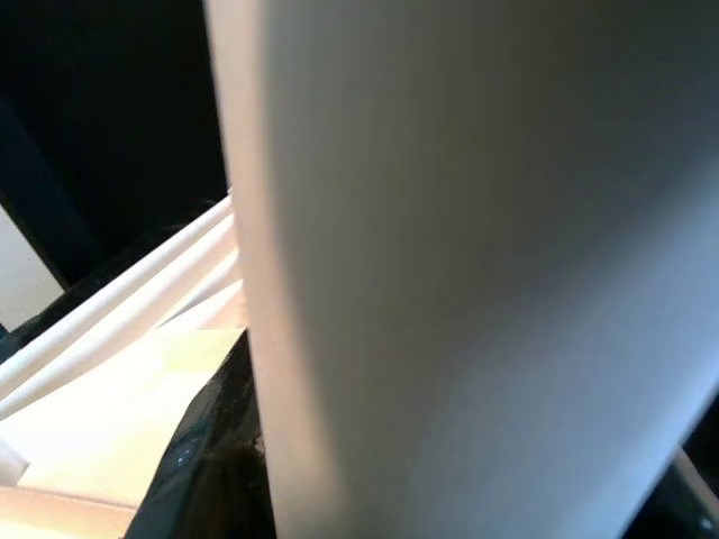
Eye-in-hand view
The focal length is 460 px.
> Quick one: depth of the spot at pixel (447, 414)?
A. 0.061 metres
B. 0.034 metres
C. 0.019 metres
A
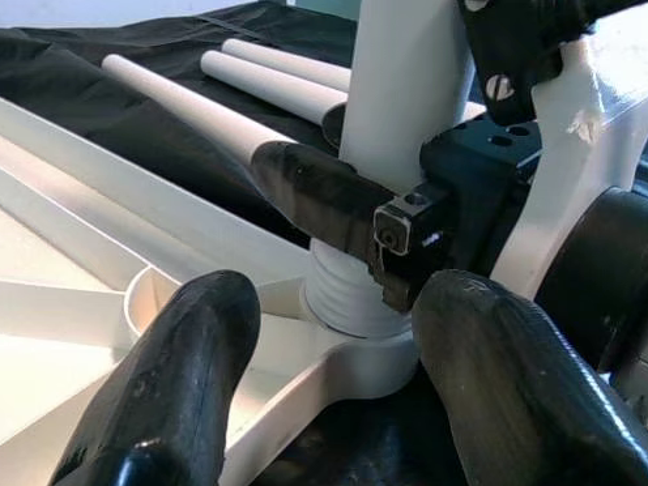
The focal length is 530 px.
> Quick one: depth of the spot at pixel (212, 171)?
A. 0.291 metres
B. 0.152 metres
A
